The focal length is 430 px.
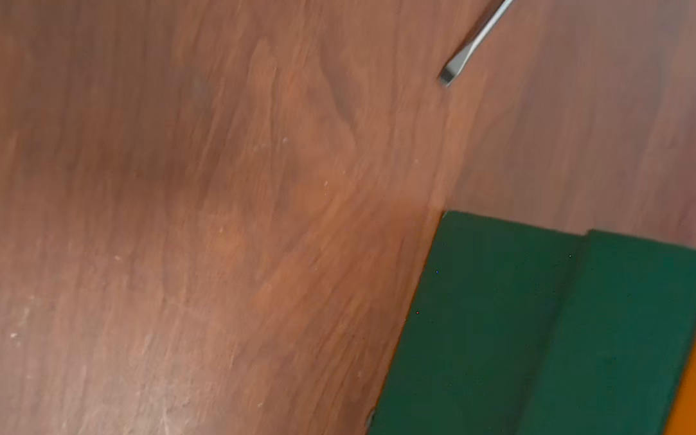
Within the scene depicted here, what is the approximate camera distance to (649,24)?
266mm

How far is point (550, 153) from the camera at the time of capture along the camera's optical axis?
23.8 cm

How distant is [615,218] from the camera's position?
0.932 ft

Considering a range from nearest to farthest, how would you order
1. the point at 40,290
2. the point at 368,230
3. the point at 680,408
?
the point at 680,408
the point at 40,290
the point at 368,230

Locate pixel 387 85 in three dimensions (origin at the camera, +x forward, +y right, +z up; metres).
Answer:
(0.181, 0.018, 0.050)

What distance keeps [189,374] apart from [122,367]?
0.069ft

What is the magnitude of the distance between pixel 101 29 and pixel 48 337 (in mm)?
85

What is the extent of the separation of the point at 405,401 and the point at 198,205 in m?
0.117

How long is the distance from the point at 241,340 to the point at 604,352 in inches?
5.02

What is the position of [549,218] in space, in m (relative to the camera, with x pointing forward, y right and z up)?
(0.248, 0.122, -0.001)

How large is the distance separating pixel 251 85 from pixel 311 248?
2.34 inches

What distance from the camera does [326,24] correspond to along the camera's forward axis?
0.542 feet

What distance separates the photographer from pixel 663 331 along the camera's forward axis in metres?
0.111

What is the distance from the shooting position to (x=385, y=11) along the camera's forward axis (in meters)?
0.176

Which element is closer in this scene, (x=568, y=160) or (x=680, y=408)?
(x=680, y=408)

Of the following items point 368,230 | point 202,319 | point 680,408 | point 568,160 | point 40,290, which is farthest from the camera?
point 568,160

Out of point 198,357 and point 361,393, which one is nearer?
point 198,357

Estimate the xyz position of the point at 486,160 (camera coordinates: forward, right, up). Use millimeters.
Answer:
(214, 71, 27)

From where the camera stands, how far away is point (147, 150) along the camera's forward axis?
0.475ft

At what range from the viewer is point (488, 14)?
20.1cm

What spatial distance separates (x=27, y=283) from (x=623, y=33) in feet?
1.021

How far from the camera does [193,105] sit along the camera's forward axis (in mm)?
149

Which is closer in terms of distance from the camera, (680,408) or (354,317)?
(680,408)
